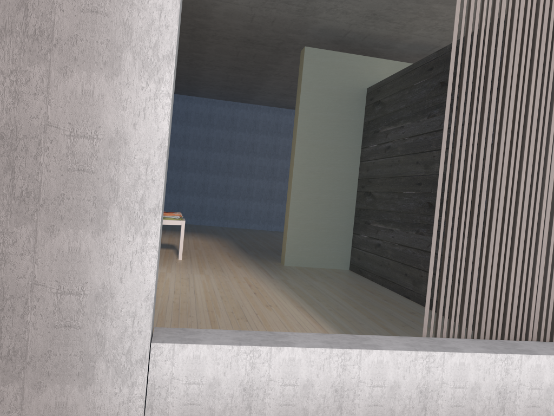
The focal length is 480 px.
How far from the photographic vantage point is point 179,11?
1.56m

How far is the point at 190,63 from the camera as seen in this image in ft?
25.1

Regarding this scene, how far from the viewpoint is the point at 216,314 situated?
3.05m

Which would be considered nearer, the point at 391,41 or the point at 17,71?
the point at 17,71

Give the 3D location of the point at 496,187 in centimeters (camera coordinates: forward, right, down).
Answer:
(206, 94, -9)

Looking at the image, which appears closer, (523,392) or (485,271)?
(523,392)

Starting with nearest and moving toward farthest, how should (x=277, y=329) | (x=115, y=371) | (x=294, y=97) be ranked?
(x=115, y=371) < (x=277, y=329) < (x=294, y=97)

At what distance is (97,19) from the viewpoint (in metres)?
1.51

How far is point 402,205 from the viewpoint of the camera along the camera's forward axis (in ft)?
14.7

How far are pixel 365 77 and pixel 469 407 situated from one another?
444cm

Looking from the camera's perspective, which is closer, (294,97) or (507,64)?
(507,64)

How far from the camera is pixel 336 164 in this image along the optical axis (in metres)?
5.59

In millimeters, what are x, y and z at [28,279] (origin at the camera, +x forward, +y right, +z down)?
(1506, -779, 225)

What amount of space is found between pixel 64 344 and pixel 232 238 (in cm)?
663

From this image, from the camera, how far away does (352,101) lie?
5601 millimetres

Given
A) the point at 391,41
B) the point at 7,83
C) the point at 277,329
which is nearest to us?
the point at 7,83

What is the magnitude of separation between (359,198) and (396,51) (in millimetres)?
2042

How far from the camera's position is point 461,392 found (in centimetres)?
183

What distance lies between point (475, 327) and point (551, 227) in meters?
0.57

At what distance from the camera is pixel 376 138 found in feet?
17.1

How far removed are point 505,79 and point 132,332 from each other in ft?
5.99

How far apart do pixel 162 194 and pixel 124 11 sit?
0.59 meters

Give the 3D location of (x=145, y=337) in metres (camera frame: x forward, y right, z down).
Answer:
(1.58, -0.43, 0.43)
